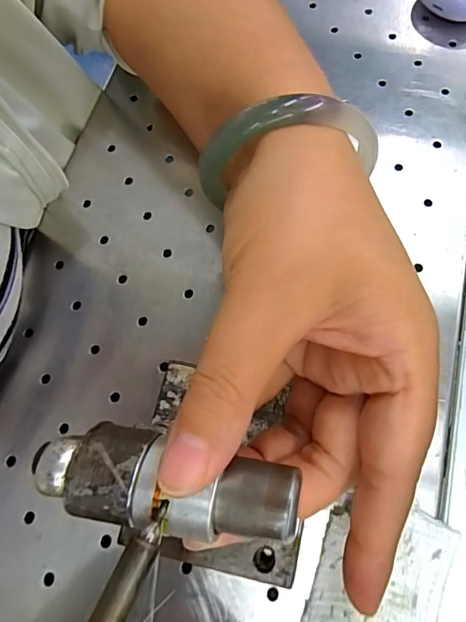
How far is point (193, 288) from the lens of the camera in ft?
0.855

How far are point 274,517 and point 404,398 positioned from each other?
0.049 m

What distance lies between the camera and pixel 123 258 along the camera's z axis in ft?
0.901

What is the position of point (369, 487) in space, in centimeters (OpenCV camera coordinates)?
(4.5, 5.2, 14.6)

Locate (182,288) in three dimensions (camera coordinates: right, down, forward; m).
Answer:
(-0.024, -0.018, 0.262)

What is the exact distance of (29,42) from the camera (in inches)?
8.37

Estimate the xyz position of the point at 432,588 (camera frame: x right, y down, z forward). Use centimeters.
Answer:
(8.5, 10.9, 19.6)

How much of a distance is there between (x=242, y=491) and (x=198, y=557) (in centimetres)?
9.4

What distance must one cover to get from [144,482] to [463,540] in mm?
146

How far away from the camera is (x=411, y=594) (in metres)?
0.199

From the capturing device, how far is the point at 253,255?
0.132 meters

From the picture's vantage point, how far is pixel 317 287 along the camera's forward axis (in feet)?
0.434

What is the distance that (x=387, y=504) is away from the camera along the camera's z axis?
14.2cm

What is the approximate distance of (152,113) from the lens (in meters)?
0.320

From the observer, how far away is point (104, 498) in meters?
0.142
